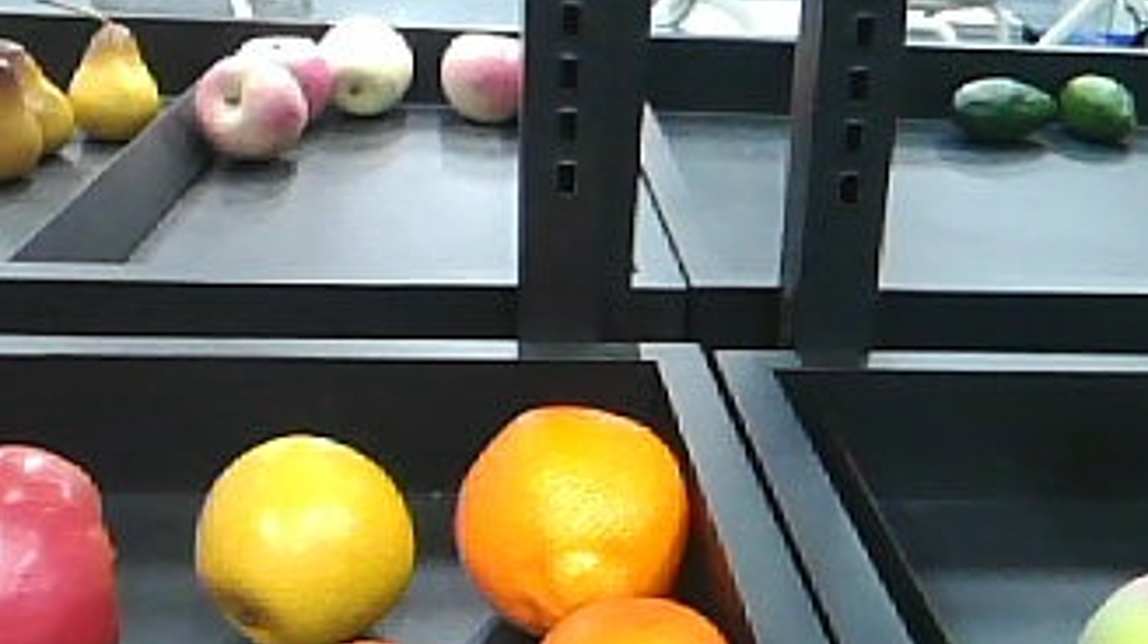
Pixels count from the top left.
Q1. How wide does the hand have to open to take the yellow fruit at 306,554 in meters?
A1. 0.081 metres.

